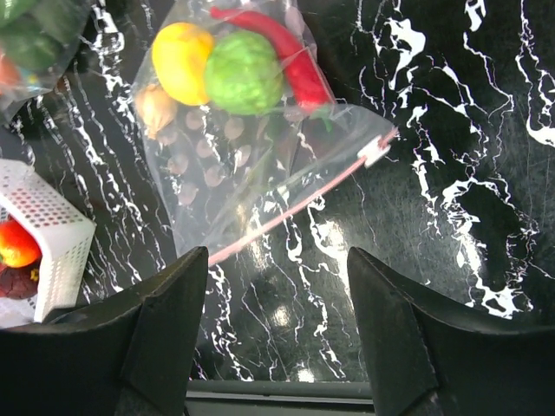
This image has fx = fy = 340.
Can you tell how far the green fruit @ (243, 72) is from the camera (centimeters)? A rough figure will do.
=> 29 centimeters.
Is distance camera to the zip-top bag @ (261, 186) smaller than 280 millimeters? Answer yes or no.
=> No.
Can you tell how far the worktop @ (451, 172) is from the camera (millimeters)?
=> 306 millimeters.
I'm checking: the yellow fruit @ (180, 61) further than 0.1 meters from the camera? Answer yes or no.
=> Yes.
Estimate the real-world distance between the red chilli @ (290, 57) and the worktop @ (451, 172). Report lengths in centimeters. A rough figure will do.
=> 18 centimeters.
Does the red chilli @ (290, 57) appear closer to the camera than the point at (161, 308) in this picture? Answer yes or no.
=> No.
